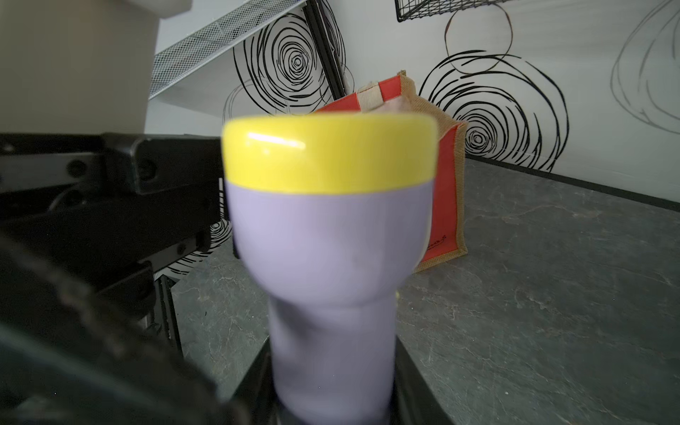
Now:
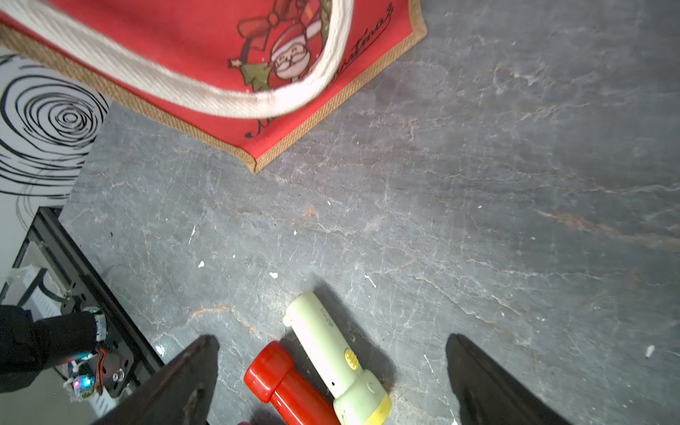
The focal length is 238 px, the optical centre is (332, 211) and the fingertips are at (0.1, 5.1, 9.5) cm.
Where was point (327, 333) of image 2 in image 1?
out of view
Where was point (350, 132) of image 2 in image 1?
[407, 298]
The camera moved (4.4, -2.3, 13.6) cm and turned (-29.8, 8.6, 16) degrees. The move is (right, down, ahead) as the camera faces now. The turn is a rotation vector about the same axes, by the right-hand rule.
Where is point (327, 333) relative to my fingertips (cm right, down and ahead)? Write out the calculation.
In image 1: out of view, so can't triangulate
Estimated depth ~ 22.2 cm
Right of the camera ~ -0.5 cm
Down from the camera ~ 10.6 cm
Offset = (right, down, depth) - fingertips = (-0.5, 10.6, 22.2) - (0.1, 5.1, 9.5) = (-0.6, 5.5, 12.7) cm
If I closed now, would that point be between the fingertips? no
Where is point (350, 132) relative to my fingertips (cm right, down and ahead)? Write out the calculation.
In image 1: (407, 298)
Lens distortion: small, but non-square pixels can throw off triangulation
Estimated depth ~ 27.6 cm
Right of the camera ~ 2.0 cm
Down from the camera ~ -8.6 cm
Offset = (right, down, depth) - fingertips = (2.0, -8.6, 27.6) - (0.1, 5.1, 9.5) = (1.9, -13.7, 18.1) cm
If I closed now, would that point be between the fingertips? no
